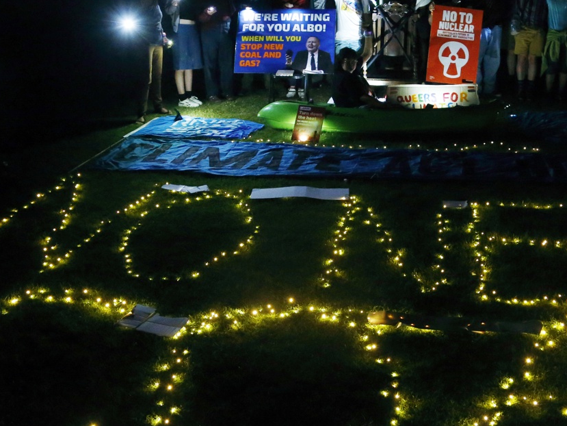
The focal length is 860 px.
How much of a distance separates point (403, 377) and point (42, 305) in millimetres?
2391

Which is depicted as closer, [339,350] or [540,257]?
[339,350]

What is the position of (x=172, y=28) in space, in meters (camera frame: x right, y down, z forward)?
(-1.30, -2.17, 10.11)

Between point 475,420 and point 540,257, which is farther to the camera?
point 540,257

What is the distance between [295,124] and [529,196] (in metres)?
2.77

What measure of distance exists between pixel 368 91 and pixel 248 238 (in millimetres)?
4241

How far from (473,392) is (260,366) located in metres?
1.17

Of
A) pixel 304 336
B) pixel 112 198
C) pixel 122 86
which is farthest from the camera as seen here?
pixel 122 86

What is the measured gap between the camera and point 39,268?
20.1 feet

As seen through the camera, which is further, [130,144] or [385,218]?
[130,144]

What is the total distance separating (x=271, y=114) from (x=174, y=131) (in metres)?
1.33

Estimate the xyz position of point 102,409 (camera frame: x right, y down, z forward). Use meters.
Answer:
(-0.91, 0.99, 4.46)

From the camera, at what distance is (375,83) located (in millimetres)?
10384

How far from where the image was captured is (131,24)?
9.83 meters

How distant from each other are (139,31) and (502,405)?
682cm

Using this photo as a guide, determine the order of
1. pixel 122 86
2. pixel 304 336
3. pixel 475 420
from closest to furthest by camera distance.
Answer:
1. pixel 475 420
2. pixel 304 336
3. pixel 122 86

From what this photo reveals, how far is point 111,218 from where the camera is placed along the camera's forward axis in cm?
706

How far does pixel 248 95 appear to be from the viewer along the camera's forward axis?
1120cm

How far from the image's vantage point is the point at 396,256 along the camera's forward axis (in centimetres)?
618

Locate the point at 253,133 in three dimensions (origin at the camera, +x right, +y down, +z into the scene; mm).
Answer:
(-322, -872, 9370)

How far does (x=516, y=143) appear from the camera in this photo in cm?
882

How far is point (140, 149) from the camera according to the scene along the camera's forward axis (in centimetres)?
871

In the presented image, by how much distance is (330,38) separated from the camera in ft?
33.9
